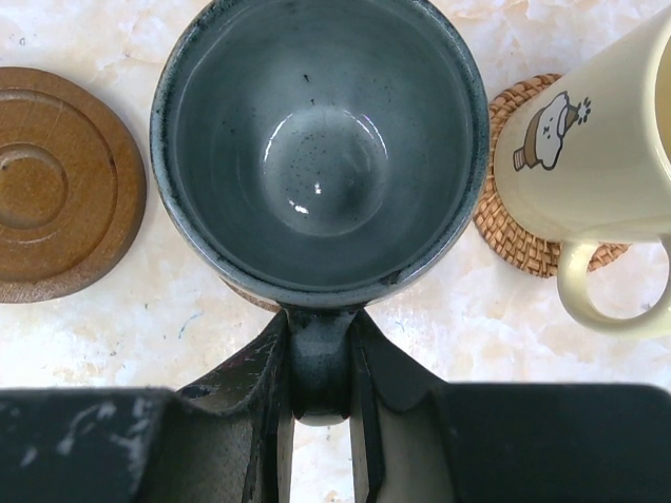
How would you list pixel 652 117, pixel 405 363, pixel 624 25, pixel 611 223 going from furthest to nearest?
pixel 624 25, pixel 611 223, pixel 652 117, pixel 405 363

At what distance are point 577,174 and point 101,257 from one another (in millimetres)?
205

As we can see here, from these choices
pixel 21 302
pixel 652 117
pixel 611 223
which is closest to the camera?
pixel 652 117

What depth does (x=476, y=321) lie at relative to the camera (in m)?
0.218

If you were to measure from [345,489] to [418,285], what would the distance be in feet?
0.524

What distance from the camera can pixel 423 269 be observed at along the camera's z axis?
0.320 ft

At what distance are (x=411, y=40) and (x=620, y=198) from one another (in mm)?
90

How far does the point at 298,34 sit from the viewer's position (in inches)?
4.43

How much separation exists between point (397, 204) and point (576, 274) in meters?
0.116

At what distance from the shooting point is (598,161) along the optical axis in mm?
139

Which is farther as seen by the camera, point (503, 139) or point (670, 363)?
point (670, 363)

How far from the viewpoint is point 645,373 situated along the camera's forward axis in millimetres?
226

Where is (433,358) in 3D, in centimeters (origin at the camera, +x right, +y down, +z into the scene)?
(5.1, 5.6, 21.6)

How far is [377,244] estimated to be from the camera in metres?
0.124

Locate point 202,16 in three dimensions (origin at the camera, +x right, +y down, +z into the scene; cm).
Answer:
(-3.2, -5.6, 9.7)

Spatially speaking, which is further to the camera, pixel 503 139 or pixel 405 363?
pixel 503 139

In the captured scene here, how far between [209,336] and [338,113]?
13.2cm

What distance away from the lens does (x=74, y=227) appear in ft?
0.632

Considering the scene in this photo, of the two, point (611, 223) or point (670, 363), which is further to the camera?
point (670, 363)

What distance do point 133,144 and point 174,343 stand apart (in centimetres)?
9.9

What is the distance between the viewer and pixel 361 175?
133 millimetres

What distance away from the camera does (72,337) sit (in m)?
0.202

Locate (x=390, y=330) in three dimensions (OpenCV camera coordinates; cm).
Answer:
(2.9, 4.1, 21.4)
